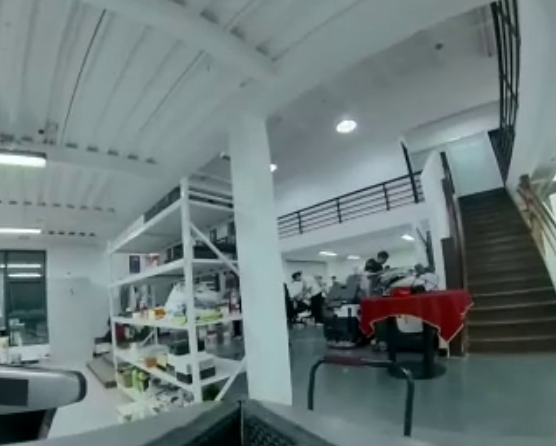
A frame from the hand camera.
Say which is nearer to the lens: pixel (460, 163) or pixel (350, 151).
pixel (460, 163)
camera to pixel (446, 357) distance pls
Answer in metres.
2.4
For this photo, is pixel (77, 429) or pixel (465, 327) closer to the camera?
pixel (77, 429)
Let me know the depth of pixel (39, 161). Answer in metres.
1.9
Give me the depth of pixel (320, 135). Answer in metres.
8.1
Now find how far pixel (39, 161) is from pixel (320, 135). Answer in metres.
7.4
